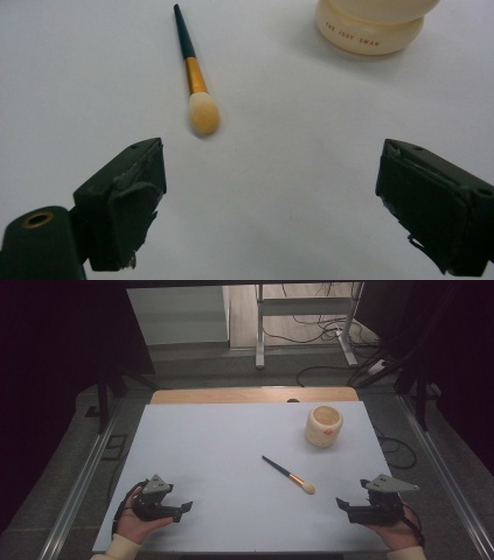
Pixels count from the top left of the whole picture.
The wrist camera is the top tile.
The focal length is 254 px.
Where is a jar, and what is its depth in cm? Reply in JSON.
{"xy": [374, 26], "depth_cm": 22.1}
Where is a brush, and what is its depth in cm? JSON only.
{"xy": [194, 73], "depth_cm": 22.4}
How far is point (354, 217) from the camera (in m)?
0.16
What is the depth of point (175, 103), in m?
0.22
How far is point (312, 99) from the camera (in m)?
0.22
